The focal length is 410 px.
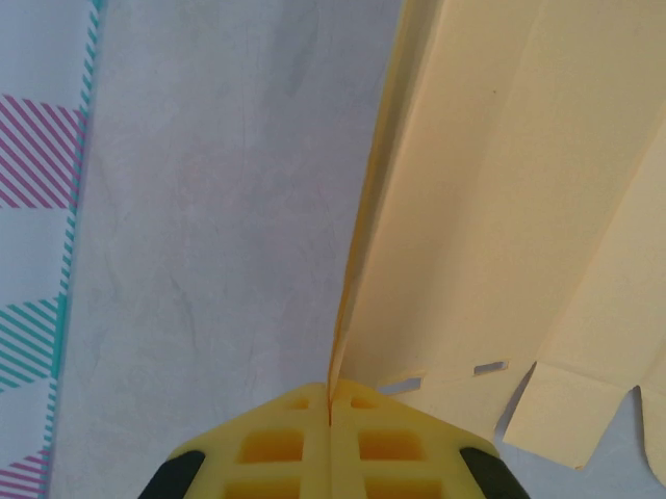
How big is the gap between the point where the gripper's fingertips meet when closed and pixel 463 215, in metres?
0.06

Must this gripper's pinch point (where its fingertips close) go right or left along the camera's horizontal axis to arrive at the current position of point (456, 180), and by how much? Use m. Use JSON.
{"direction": "right", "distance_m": 0.032}

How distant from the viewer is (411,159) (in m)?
0.09

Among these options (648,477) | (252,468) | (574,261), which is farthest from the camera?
(648,477)

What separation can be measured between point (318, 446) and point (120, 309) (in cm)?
31.2

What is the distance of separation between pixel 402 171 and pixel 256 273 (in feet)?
0.59

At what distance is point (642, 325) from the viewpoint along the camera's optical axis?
15.7cm

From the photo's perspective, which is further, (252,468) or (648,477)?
(648,477)

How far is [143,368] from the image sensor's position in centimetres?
32.1

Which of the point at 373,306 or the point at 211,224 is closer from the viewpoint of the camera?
the point at 373,306

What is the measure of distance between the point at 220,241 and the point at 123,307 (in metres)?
0.12

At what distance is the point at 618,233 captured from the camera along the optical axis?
150mm

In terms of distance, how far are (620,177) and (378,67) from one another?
12.5cm

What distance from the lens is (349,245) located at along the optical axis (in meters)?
0.23

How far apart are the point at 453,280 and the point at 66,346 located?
1.273 ft

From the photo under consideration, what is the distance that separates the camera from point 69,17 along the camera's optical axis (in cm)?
31.9

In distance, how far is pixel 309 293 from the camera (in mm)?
242

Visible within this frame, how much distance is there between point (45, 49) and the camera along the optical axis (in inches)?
12.34

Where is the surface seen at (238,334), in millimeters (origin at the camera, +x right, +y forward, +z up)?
(-59, 271, -55)

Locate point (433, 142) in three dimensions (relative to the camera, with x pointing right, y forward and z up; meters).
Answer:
(0.025, 0.095, 0.025)

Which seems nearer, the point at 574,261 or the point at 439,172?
the point at 439,172

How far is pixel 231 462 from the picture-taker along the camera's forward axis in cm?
6.1

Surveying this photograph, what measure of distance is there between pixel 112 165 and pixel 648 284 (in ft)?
1.12

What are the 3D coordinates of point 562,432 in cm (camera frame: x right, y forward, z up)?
(10.3, 17.7, -8.0)

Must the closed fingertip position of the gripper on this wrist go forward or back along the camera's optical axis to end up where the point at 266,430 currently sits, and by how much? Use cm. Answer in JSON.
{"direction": "back", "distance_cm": 2.3}

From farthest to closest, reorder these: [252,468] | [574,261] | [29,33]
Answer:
[29,33] > [574,261] > [252,468]

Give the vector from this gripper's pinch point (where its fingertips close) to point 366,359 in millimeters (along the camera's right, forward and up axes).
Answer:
(10, 22, 5)
